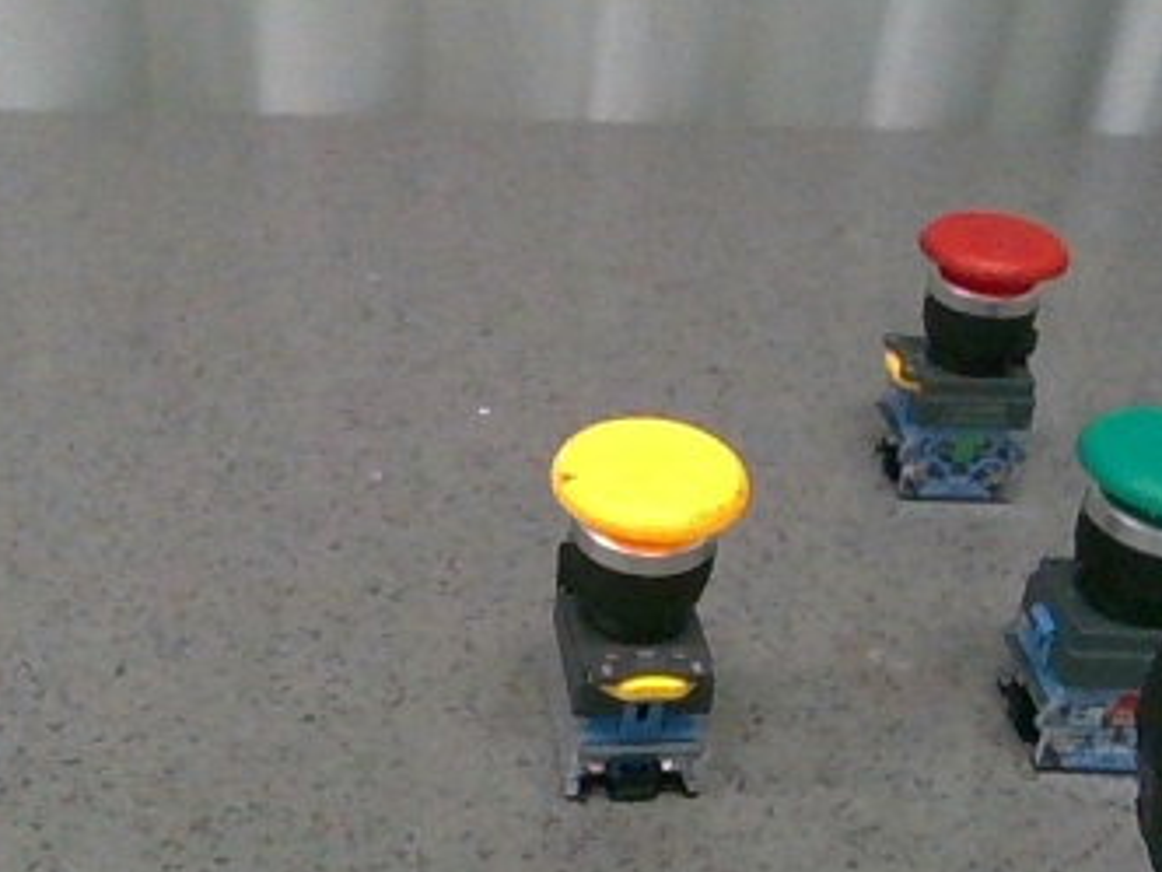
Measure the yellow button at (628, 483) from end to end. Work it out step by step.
True span ≈ 3.8 cm
Opposite edges: (554, 483), (747, 483)
Span in the image = 747 − 554 = 193 px
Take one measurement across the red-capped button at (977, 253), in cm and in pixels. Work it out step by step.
True span ≈ 3.6 cm
Opposite edges: (925, 253), (1065, 253)
Span in the image = 1065 − 925 = 140 px
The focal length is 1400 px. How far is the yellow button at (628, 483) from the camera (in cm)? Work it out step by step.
Distance = focal length × true span / span in the image = 1400 × 3.8 / 193 = 27.6 cm
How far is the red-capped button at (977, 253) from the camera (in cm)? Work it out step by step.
Distance = focal length × true span / span in the image = 1400 × 3.6 / 140 = 36.0 cm
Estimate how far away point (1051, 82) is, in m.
0.694
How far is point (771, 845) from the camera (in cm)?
28.8
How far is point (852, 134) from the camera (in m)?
0.688
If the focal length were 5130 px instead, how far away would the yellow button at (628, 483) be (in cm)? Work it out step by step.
Distance = focal length × true span / span in the image = 5130 × 3.8 / 193 = 101.0 cm
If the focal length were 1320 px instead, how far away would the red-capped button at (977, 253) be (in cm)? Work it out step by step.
Distance = focal length × true span / span in the image = 1320 × 3.6 / 140 = 33.9 cm
